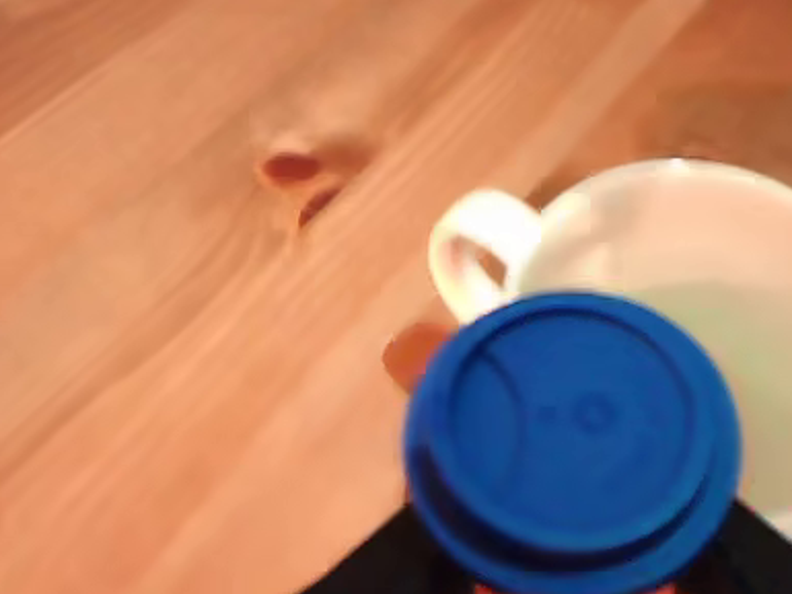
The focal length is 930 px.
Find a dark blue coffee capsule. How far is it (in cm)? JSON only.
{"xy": [572, 436], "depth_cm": 9.1}
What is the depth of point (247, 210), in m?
0.283
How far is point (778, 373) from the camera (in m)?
0.217
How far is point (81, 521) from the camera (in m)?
0.233
